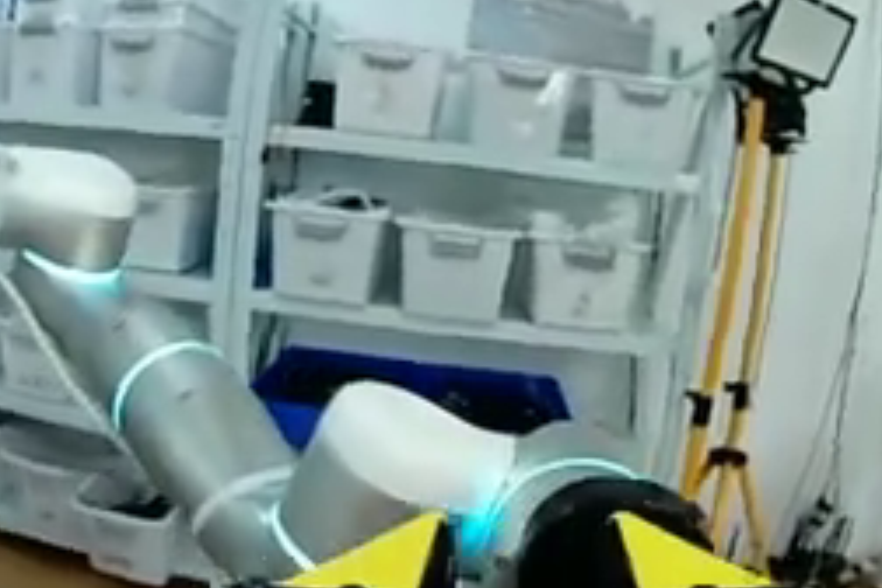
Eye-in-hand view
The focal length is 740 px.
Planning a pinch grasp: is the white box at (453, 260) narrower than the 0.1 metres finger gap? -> no
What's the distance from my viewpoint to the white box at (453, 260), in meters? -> approximately 1.73 metres
